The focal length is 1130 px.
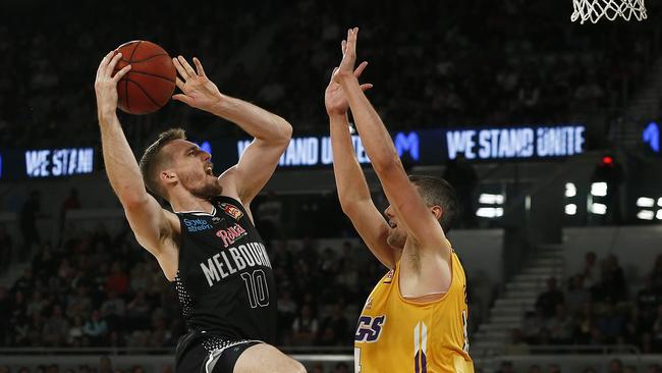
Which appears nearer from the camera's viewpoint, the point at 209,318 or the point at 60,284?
the point at 209,318

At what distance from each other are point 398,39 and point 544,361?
10.9 m

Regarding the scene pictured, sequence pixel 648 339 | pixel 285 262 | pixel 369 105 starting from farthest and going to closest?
pixel 285 262, pixel 648 339, pixel 369 105

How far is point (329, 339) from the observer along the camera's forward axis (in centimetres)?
1402

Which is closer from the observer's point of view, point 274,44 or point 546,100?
point 546,100

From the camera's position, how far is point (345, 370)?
1226cm

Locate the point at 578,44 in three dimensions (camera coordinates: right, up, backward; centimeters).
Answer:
(450, 258, -2050)

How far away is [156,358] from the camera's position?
13.6 meters

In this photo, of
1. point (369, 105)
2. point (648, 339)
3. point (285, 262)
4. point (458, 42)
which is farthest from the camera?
point (458, 42)

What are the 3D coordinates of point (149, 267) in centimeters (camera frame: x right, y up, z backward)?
(-266, -119, -1655)

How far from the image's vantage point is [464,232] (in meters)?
15.6

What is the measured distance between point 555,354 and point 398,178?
890cm

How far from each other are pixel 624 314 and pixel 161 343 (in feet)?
19.3

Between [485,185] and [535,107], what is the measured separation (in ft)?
9.75

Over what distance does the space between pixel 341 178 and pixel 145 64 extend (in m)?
1.15

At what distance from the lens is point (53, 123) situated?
21.6m

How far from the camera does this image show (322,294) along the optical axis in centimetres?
1512

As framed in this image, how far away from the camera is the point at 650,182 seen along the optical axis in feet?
49.3

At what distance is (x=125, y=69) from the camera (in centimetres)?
530

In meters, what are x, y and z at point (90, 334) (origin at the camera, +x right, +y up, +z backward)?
(-3.25, -2.00, -15.24)

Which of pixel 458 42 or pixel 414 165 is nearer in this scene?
pixel 414 165

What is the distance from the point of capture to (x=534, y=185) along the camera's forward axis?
15.6 meters

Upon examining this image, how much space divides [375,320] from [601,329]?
8.52 metres
